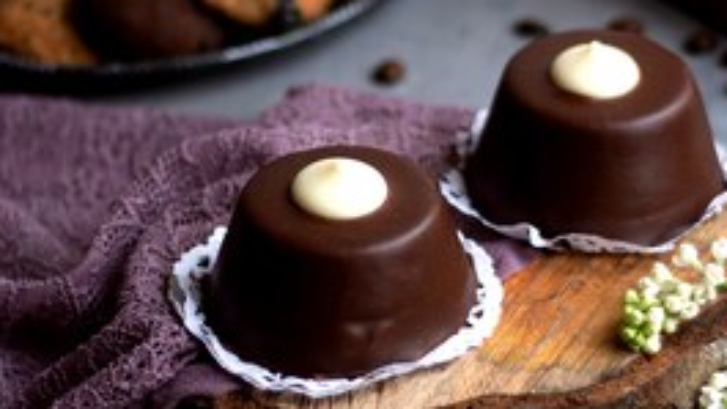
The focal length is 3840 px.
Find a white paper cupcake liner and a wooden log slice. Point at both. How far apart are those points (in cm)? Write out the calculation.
White paper cupcake liner: at (327, 388), depth: about 98.7 cm
Wooden log slice: at (484, 399), depth: about 98.8 cm
Gap across the image: about 4.0 cm
Depth gap = 98.8 - 98.7 = 0.1 cm
Total distance = sqrt(gap across the image^2 + depth gap^2) = sqrt(4.0^2 + 0.1^2) = 4.0 cm
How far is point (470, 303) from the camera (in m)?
1.013
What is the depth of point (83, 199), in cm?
111.4
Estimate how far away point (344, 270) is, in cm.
97.8
